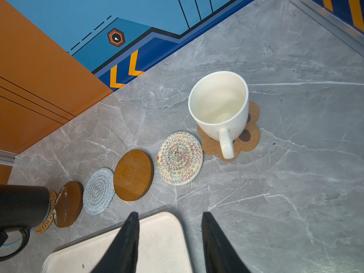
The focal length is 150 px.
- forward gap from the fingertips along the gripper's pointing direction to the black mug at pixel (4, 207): 127 millimetres.
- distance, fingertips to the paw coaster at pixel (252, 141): 225 millimetres.
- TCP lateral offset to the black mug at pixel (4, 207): Left 294 millimetres.
